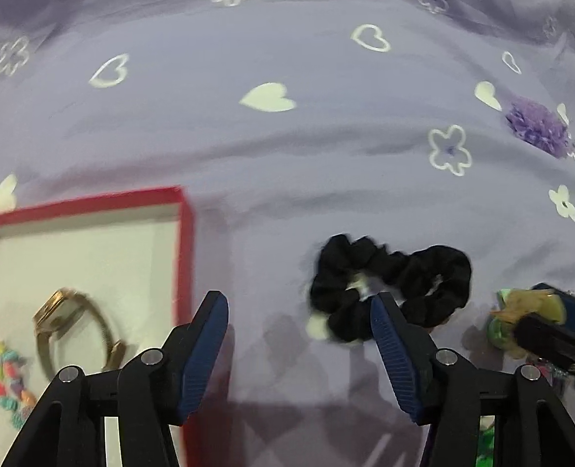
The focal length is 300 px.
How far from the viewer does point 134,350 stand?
0.465 ft

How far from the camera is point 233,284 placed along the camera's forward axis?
16.0 centimetres

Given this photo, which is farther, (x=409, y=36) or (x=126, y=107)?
(x=409, y=36)

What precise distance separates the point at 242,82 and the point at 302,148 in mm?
75

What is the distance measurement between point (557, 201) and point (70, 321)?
0.397m

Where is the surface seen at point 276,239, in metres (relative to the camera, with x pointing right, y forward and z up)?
(-0.006, 0.171, -0.003)

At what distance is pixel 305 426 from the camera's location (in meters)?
0.130

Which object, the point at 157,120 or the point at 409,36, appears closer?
the point at 157,120

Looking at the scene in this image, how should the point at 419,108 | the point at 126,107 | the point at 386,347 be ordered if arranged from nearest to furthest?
the point at 386,347 → the point at 126,107 → the point at 419,108

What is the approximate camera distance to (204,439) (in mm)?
123

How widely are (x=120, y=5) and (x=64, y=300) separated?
0.272 meters

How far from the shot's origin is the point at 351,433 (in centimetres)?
12.8

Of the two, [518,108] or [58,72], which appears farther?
[518,108]

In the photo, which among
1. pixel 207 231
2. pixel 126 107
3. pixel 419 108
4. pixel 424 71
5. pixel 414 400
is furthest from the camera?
pixel 424 71

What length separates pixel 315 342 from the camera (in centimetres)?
14.9

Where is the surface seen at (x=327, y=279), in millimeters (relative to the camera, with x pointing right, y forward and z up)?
(20, 151, -23)

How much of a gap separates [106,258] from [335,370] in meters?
0.147

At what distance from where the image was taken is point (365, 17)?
0.251m

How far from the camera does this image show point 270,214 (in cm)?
17.5

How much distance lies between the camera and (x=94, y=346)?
0.463 feet

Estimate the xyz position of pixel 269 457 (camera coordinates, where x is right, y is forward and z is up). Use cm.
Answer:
(-1.0, 12.1, -11.2)

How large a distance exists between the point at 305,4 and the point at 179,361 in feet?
1.038

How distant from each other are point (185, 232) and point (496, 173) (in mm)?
233
